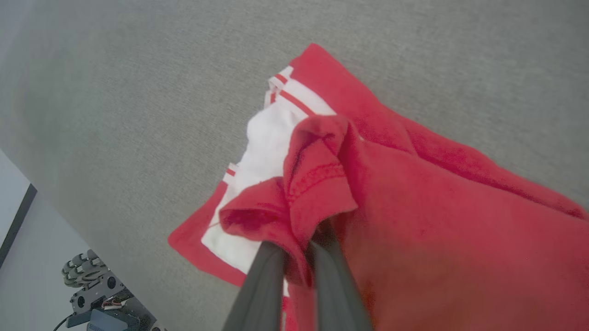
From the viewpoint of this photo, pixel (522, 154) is 5.1 inches away.
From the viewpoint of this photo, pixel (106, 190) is 8.8 inches away.
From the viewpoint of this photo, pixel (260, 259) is 2.7 inches away.
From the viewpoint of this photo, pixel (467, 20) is 6.0 inches away.
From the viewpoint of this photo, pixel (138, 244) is 8.1 inches away.
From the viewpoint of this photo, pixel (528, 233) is 4.3 inches away.
